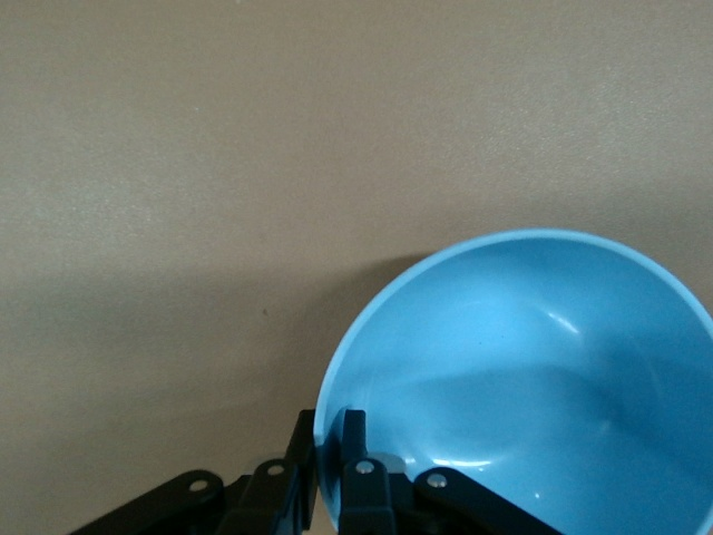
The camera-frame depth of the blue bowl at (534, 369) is 18.0 centimetres.
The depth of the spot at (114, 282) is 18.1 centimetres.
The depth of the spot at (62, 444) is 18.9 centimetres.
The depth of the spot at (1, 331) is 18.3 centimetres.
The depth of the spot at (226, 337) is 18.4 centimetres.
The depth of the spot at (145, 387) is 18.6 centimetres.
